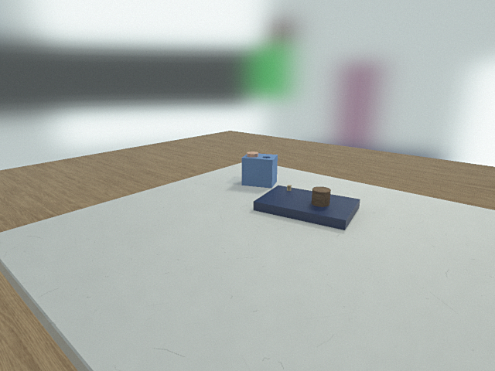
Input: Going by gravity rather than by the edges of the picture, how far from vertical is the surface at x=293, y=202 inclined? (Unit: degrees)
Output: 90°
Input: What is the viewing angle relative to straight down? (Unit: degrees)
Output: 71°
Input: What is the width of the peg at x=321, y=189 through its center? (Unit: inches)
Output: 1.5 inches
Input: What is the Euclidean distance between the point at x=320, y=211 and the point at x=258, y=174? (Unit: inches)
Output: 9.3 inches
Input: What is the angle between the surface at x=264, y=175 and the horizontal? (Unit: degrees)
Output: 90°
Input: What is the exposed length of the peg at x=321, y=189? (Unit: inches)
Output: 1.2 inches
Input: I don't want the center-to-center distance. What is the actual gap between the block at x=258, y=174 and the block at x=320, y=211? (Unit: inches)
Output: 1.4 inches
